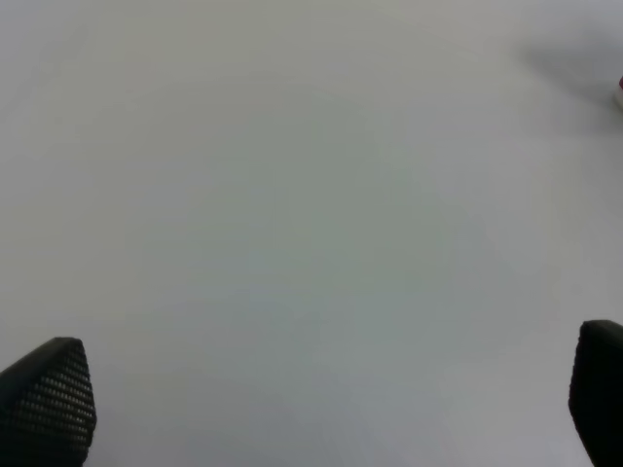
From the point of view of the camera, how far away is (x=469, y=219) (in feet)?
1.453

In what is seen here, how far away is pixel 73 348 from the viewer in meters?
0.113

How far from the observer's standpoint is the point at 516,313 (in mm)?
403

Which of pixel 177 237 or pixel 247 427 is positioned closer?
pixel 247 427

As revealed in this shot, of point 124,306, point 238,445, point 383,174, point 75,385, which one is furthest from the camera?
point 383,174

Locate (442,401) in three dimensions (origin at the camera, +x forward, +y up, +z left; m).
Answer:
(0.367, -0.103, -0.079)

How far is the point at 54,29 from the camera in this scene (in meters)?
0.525

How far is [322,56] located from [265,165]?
0.134 meters

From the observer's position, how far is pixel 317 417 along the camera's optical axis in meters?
0.357

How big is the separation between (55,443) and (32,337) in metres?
0.299

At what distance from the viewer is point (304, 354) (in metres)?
0.378

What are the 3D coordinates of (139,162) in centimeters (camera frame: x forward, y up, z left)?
(45.2, 5.4, 13.3)

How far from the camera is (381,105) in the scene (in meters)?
0.501

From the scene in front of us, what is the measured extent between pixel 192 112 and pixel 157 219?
0.349 ft

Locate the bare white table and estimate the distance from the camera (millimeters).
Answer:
(293, 195), 445 millimeters

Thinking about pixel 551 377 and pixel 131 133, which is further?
pixel 131 133

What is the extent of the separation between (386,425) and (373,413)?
1.0cm

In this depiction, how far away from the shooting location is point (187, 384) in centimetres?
36.3
